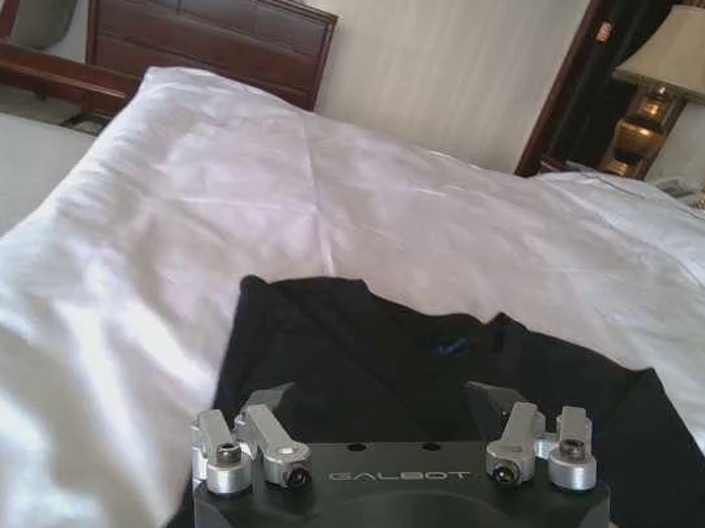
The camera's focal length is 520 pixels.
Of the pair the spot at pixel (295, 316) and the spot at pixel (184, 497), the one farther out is the spot at pixel (295, 316).
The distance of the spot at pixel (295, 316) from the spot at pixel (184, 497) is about 0.17 m.
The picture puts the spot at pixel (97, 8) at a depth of 2.49 m.
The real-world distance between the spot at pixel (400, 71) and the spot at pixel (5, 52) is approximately 2.47 m.
